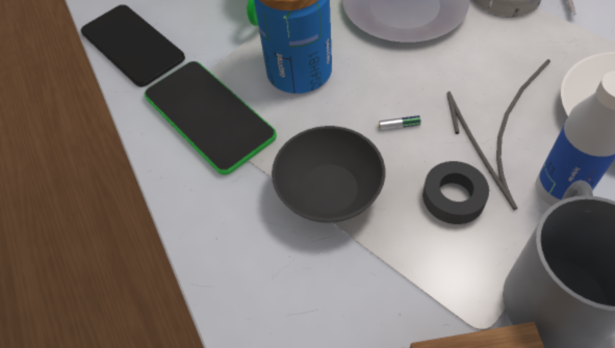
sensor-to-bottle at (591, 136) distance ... 0.446 metres.
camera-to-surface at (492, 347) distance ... 0.427 metres.
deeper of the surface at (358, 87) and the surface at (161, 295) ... The surface at (161, 295).
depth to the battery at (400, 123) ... 0.589 metres.
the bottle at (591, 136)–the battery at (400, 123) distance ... 0.195 metres.
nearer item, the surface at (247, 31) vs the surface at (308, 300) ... The surface at (308, 300).
